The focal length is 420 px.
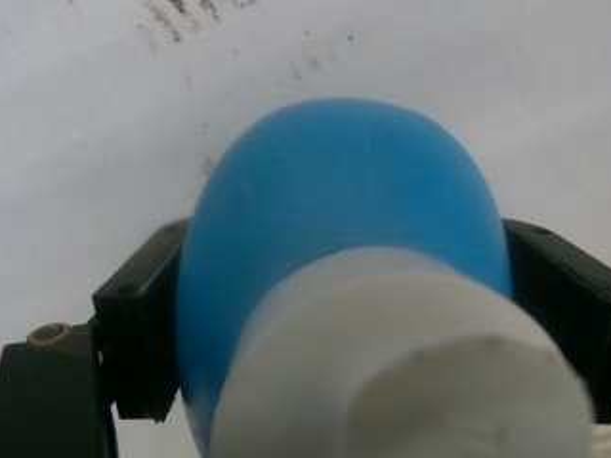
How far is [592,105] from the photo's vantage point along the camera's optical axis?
22.1 cm

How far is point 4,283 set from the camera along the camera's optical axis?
0.215 m

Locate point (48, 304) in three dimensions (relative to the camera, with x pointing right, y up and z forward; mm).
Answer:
(-135, -40, 218)

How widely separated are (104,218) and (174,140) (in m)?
0.054

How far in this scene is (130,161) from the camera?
0.688 feet

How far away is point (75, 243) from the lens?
21.4cm

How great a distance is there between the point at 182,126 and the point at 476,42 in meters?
0.157

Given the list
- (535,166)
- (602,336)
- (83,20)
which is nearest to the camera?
(602,336)

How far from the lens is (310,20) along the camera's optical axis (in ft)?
0.672

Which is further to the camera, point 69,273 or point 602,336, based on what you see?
point 69,273

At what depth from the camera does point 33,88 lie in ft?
0.662

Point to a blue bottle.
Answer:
[335, 239]

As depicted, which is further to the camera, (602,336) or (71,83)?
(71,83)

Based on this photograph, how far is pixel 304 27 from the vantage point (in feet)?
0.673

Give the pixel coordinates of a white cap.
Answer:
(401, 361)

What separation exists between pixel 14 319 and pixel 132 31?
0.527ft

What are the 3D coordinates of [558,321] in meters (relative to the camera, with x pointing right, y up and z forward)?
(0.050, -0.018, 0.081)

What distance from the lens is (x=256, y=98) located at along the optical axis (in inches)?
8.23

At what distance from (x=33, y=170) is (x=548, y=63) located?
27.1 centimetres
